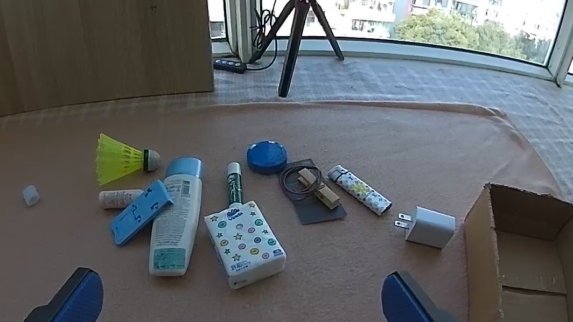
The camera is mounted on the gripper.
Is the list [the green tube near (235, 183), the clothespin near (321, 191)] already sorted by image x from smallest to largest, with x growing rightward?
A: no
B: yes

B: yes

Imagine showing someone this image flipped left-to-right; which object would they see farther left, the green tube near (235, 183) or the patterned stick near (359, 196)?
A: the green tube
B: the patterned stick

B: the patterned stick

If this image were shown on a transparent display and viewed from its back, is the small grey cap near (30, 194) to the left or right of the tripod near (298, 19)?
A: left
B: right

B: right

To widen the gap between the clothespin near (321, 191) and the yellow shuttlecock near (124, 159) by nudging only the yellow shuttlecock near (124, 159), which side of the yellow shuttlecock near (124, 159) do you touch, right or left, in the camera's view?
A: left
B: right

B: right

If a line-scan sensor read this frame column by column starting from the left edge, which would it capture first, the small grey cap near (30, 194) or the patterned stick near (359, 196)?
A: the patterned stick
B: the small grey cap

B: the small grey cap

